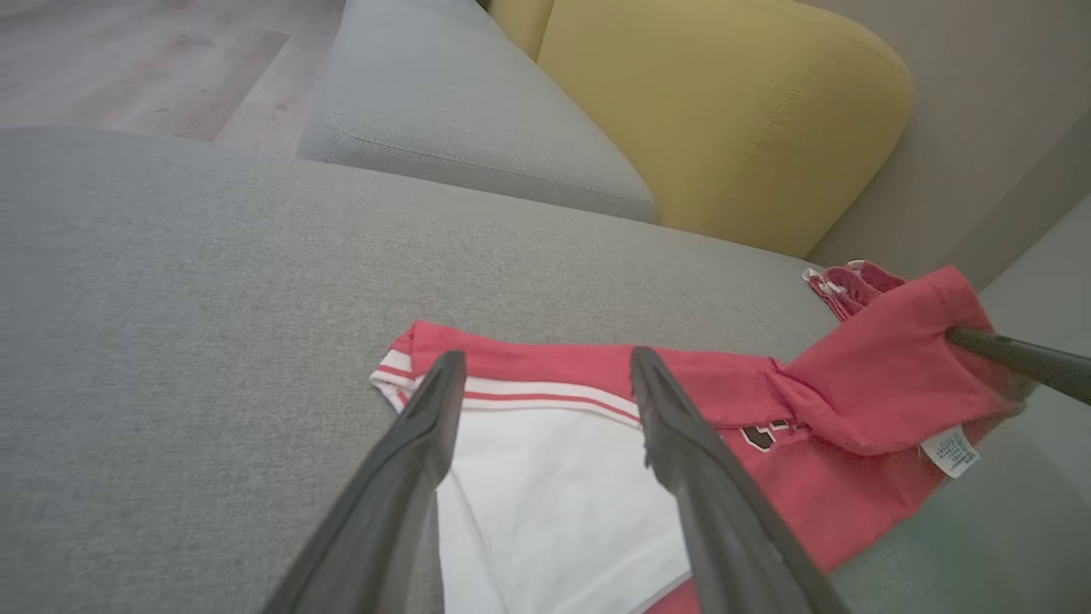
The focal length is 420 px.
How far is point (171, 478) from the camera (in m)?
0.153
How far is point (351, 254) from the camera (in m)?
0.274
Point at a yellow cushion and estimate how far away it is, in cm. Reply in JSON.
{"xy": [724, 110], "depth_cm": 67.3}
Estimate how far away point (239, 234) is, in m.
0.256
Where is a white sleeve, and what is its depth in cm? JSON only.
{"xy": [554, 503], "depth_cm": 18.4}
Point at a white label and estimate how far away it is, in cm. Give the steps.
Location: (949, 450)
Opposite edges: (938, 434), (966, 470)
Span in the image = √((966 - 938)² + (470 - 434)²) = 46 px
Actual span ≈ 2.9 cm
Distance from the camera = focal length · actual span / span in the image = 420 · 2.9 / 46 = 26.5 cm
